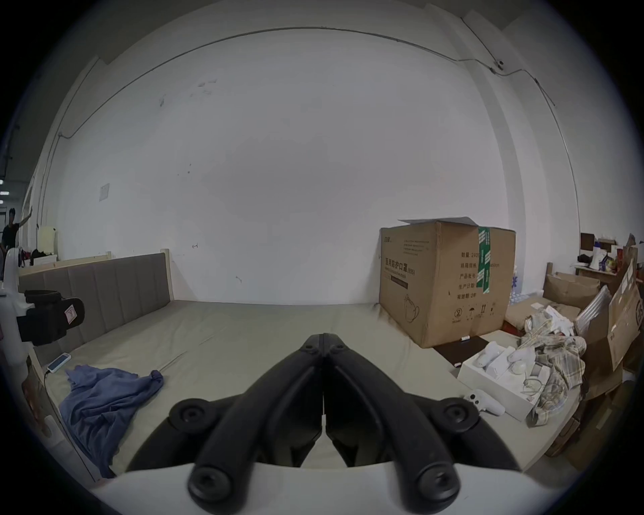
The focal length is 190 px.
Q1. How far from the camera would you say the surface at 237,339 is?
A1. approx. 0.703 m

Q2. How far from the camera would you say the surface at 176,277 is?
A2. approx. 1.134 m

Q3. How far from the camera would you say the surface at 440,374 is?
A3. approx. 0.453 m

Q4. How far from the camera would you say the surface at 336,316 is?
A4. approx. 1.001 m

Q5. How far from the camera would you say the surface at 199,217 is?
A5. approx. 1.112 m

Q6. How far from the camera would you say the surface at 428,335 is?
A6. approx. 0.626 m

